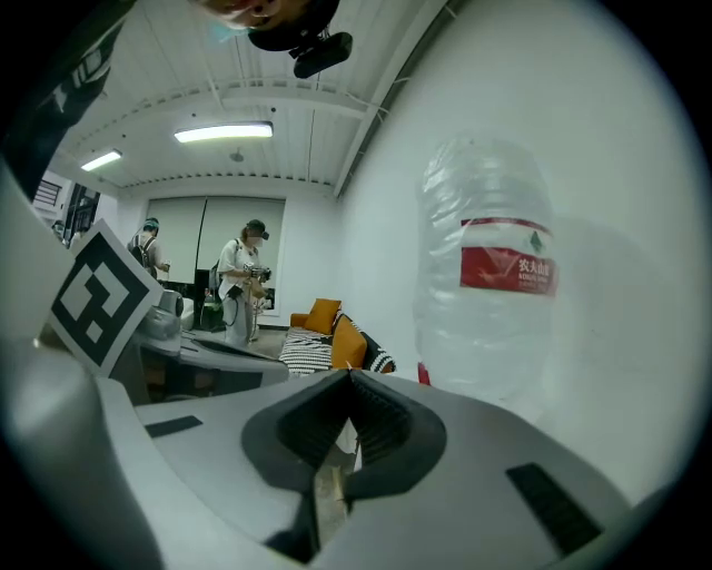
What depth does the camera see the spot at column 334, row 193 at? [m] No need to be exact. Depth: 2.9 meters.
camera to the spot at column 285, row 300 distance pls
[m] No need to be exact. Depth: 2.9 meters.
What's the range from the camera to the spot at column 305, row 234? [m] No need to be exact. Looks like 2.9 meters.
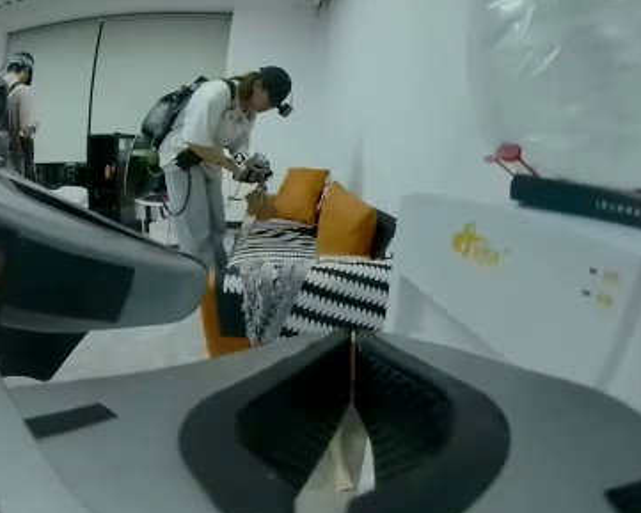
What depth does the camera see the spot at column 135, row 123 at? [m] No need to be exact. Depth: 2.6 meters.
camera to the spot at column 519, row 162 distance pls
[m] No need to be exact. Depth: 0.2 meters.
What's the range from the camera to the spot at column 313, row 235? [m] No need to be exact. Looks like 1.7 meters.
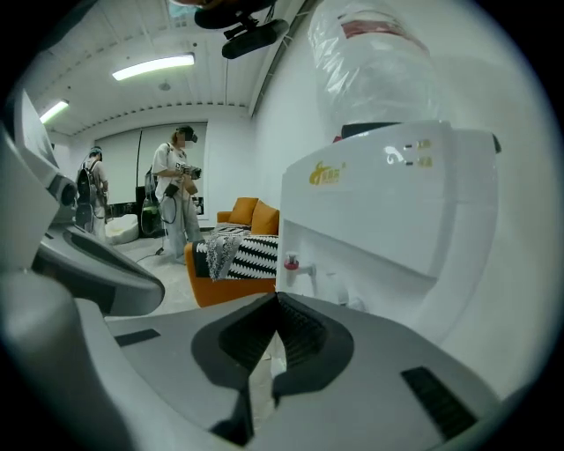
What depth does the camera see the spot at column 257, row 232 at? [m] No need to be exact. Depth: 1.1 meters.
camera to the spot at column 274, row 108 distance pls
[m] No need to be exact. Depth: 1.3 meters.
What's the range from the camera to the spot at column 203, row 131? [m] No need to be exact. Looks like 2.3 meters.
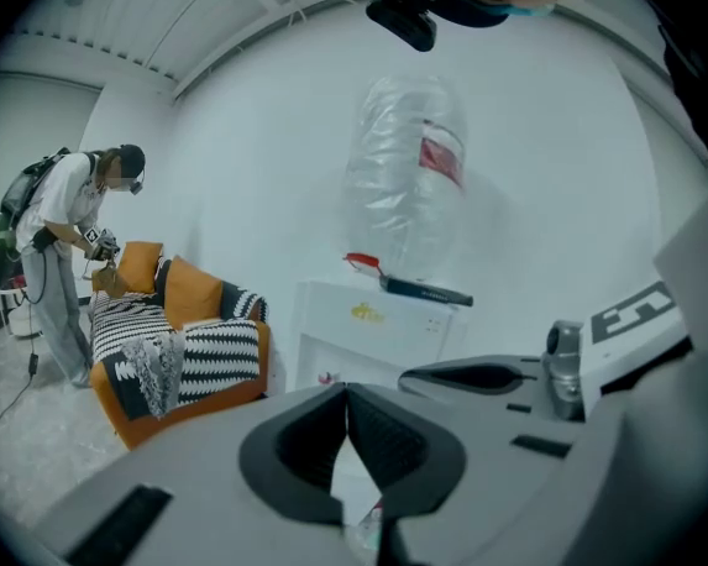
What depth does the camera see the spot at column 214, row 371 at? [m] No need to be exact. Depth: 0.5 meters.
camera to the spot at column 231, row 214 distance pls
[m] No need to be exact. Depth: 0.9 meters.
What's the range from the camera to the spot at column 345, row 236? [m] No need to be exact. Looks like 0.4 meters.
